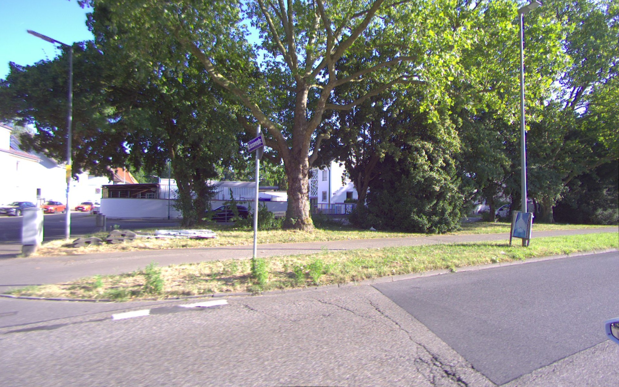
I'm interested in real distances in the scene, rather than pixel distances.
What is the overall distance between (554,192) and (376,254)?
2492 centimetres

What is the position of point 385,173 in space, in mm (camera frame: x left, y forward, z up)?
(-4565, 19583, 1337)

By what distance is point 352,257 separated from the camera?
315 inches

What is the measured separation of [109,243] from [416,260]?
30.3 feet

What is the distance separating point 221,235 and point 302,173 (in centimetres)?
511

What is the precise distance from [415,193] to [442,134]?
343cm

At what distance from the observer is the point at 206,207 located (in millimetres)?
18403

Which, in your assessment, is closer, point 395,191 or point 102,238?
point 102,238

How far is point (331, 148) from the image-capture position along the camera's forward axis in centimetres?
2192

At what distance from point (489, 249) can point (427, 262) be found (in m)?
3.59

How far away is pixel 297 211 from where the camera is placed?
1544cm

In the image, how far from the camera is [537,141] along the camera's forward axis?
29.0m

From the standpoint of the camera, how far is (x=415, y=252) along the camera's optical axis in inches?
357

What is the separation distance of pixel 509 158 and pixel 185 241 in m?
23.9

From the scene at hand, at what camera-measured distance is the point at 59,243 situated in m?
9.93

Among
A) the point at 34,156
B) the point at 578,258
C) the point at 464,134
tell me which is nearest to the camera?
the point at 578,258

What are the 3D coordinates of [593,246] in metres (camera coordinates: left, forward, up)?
(-10.70, 12.07, -1.85)

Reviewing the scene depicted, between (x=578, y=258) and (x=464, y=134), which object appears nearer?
(x=578, y=258)

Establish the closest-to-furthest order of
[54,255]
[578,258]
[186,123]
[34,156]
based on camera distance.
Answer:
[54,255]
[578,258]
[186,123]
[34,156]

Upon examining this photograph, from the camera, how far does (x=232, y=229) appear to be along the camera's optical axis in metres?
14.9

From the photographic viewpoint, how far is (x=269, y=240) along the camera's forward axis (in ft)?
40.7

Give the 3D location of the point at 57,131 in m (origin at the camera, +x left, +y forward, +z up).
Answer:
(10.78, 13.43, 2.62)

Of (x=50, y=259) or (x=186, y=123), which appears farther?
(x=186, y=123)
